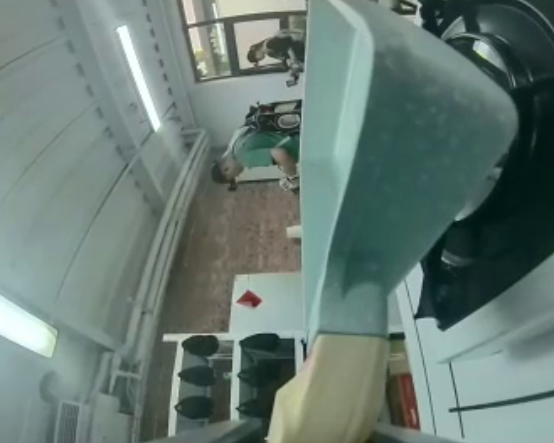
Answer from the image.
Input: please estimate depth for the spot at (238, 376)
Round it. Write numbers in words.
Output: One hundred thirty-six centimetres
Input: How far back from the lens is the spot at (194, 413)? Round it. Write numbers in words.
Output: One hundred twenty-one centimetres
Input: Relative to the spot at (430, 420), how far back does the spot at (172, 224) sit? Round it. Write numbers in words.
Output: Two hundred seventy-eight centimetres
